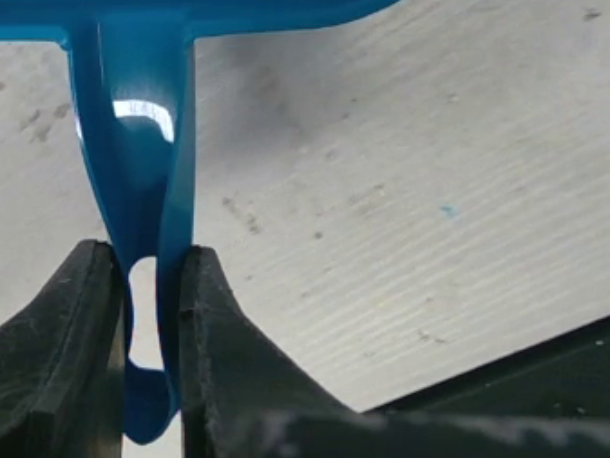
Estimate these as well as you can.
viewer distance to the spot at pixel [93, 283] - 11.5 centimeters.
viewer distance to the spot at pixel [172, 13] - 12.7 centimeters.
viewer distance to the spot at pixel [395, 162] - 20.7 centimeters.
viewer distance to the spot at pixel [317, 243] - 21.9 centimeters.
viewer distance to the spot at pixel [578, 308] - 23.1 centimeters.
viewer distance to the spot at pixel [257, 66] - 19.3 centimeters.
